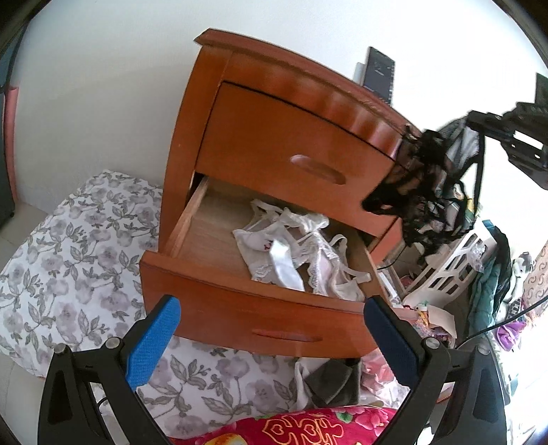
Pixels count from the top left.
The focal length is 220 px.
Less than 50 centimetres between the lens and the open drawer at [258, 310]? Yes.
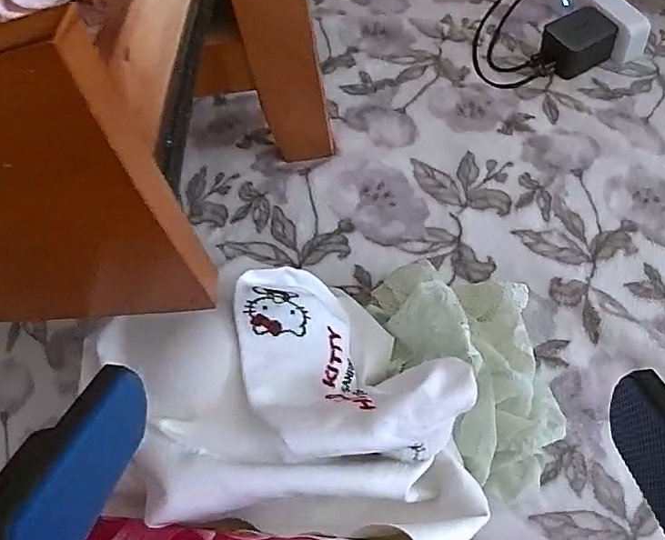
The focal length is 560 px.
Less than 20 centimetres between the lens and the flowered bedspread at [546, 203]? No.
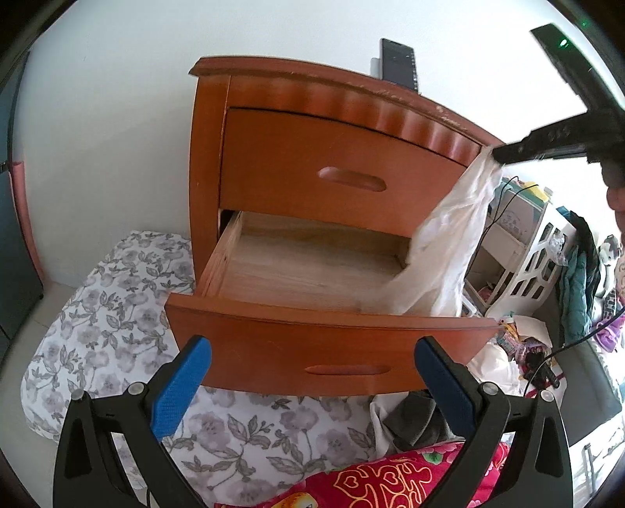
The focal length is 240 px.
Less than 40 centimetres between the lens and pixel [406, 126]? Yes.
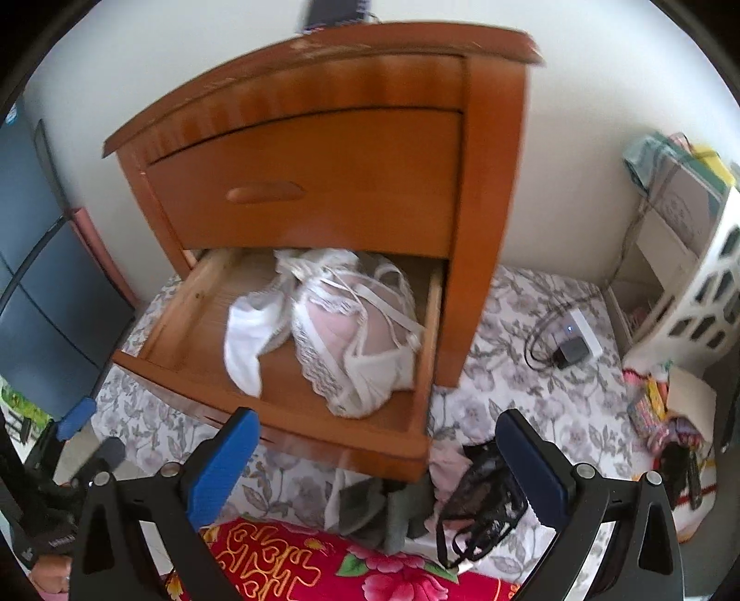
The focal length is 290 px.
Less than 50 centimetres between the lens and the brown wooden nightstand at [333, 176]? Yes.
